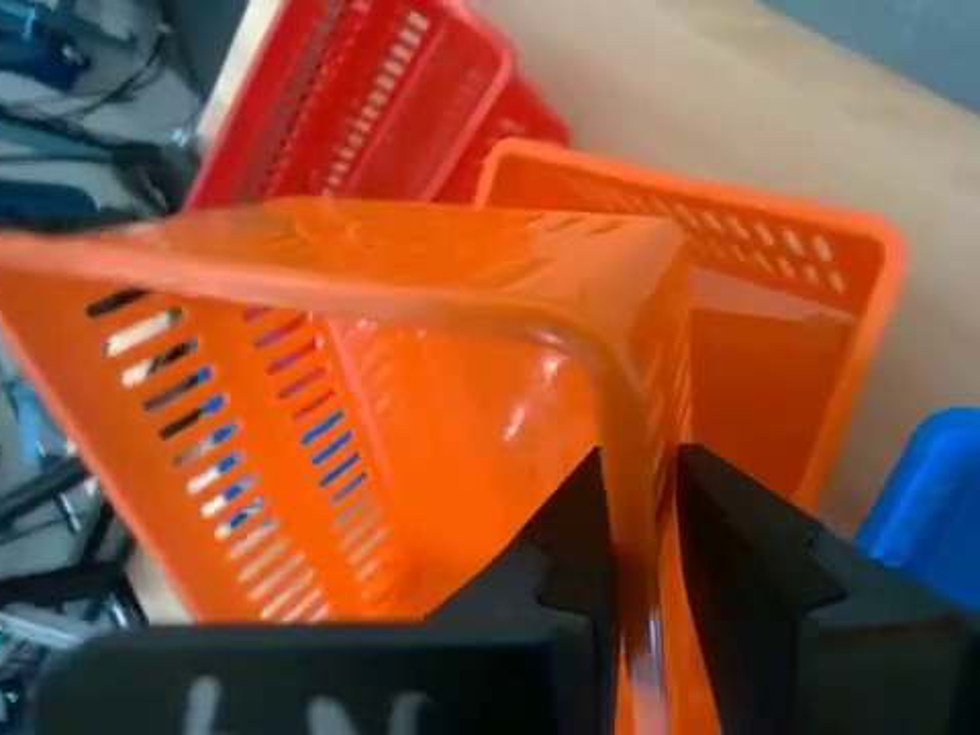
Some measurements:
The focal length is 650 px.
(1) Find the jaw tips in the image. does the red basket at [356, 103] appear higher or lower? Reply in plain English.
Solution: In the image, the red basket at [356, 103] appears higher than the jaw tips.
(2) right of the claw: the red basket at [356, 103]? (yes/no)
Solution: No.
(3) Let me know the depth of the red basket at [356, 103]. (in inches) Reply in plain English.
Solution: 10.9 in.
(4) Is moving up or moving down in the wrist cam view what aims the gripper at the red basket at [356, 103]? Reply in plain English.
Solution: Go up.
